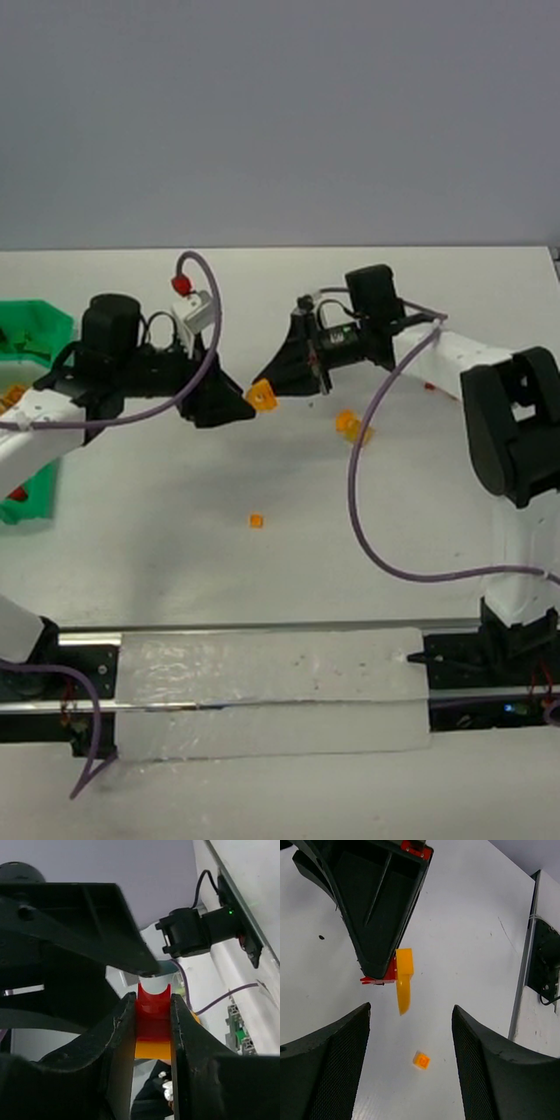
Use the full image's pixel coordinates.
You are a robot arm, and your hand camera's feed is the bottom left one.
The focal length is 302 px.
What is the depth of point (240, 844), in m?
0.453
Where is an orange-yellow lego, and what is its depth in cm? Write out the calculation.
Location: (153, 1048)
Endpoints: (153, 1059), (153, 993)
Apparent span = 1059 − 993 = 66 px
Actual span ≈ 2.9 cm
Depth = focal length × actual span / apparent span = 302 × 2.9 / 66 = 13.3 cm
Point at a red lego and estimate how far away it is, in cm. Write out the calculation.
Location: (153, 1005)
Endpoints: (153, 993), (153, 1059)
Apparent span = 1059 − 993 = 66 px
Actual span ≈ 2.9 cm
Depth = focal length × actual span / apparent span = 302 × 2.9 / 66 = 13.3 cm
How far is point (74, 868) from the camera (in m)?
0.745
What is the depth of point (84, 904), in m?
0.197
